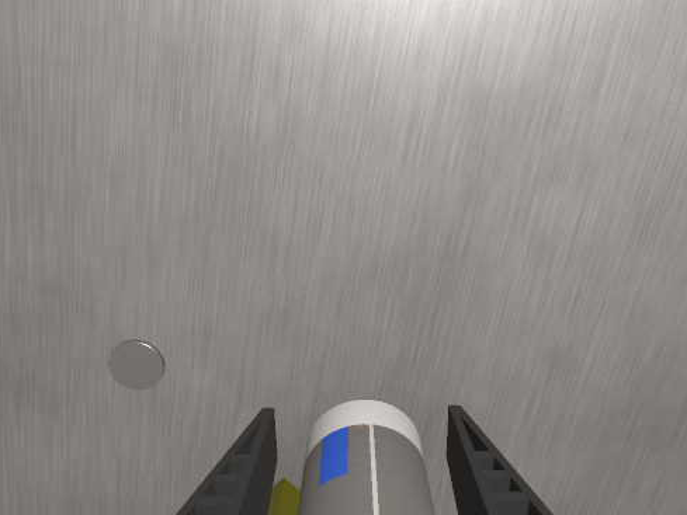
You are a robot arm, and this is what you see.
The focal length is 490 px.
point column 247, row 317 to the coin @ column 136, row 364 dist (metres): 0.046
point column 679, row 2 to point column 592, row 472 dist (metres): 0.181
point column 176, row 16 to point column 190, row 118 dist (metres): 0.031
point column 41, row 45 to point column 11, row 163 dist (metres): 0.041
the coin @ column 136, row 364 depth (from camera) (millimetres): 189
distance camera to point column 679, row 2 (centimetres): 14.6
